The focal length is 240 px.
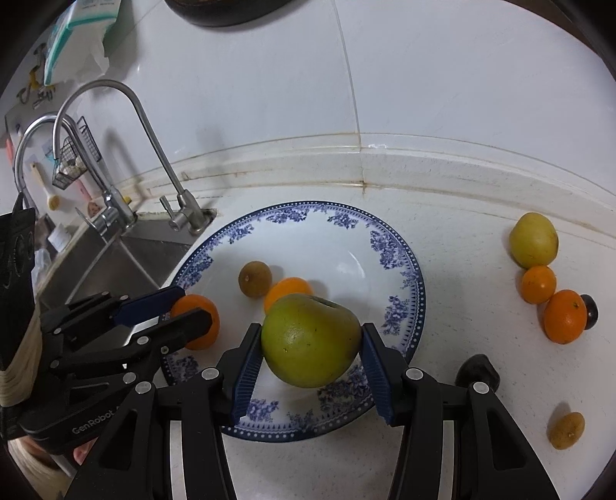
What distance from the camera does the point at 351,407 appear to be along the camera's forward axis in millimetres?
109

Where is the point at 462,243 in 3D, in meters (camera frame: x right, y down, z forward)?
(0.136, -0.019, 0.182)

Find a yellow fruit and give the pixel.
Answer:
(533, 240)

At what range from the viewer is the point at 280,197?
29.0 cm

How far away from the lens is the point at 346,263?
18.7 cm

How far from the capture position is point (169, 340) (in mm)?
109

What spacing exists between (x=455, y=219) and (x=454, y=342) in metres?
0.13

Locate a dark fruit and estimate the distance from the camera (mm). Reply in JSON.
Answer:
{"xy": [477, 371], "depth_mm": 95}

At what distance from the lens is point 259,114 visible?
0.820ft

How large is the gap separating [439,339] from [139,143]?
0.57 metres

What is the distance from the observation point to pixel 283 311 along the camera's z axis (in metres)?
0.10

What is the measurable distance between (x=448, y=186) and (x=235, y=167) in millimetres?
283

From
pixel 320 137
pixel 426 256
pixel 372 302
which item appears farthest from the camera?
pixel 320 137

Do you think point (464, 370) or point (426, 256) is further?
point (426, 256)

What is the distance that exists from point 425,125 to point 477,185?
0.09 meters

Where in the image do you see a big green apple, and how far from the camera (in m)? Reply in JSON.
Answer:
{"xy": [311, 340], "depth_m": 0.094}

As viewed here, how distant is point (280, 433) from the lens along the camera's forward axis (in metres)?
0.10

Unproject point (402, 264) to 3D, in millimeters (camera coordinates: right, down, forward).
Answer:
(67, 0, 167)

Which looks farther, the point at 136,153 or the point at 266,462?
the point at 136,153

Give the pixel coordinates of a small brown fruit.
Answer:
(567, 430)

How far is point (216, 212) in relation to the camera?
30.8 centimetres
